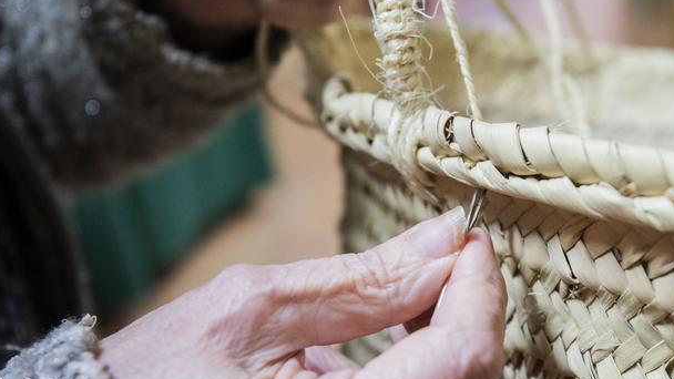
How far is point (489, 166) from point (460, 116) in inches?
1.1

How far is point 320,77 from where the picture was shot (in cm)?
50

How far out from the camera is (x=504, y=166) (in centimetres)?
30

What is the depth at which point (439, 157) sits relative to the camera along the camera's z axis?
327 millimetres

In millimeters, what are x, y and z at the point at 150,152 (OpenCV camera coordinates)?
(-150, -30, 667)

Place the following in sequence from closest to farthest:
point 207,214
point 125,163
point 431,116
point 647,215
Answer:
1. point 647,215
2. point 431,116
3. point 125,163
4. point 207,214

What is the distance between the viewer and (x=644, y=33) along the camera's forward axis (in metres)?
2.06

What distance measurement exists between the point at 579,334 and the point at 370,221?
18 centimetres

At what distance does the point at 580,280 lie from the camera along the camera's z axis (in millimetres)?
308

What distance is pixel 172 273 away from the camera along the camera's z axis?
163 cm

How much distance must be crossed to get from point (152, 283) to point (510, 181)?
4.45 feet

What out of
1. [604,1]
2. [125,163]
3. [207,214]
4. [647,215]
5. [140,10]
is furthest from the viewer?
[604,1]

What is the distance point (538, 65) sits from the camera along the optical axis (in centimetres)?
73

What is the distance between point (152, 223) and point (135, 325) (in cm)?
127

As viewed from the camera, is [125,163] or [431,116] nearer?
[431,116]

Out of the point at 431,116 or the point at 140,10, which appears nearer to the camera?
the point at 431,116

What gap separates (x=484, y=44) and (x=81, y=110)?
1.16 feet

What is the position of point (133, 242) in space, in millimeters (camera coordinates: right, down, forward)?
(-368, 98, 1500)

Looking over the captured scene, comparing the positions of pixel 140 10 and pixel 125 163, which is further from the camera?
pixel 125 163

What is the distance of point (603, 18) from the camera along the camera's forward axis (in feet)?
7.30

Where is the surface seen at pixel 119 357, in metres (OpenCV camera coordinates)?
(-0.08, 0.06, 0.30)

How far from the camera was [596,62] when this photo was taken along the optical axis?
29.3 inches

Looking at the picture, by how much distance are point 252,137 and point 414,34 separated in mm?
1561
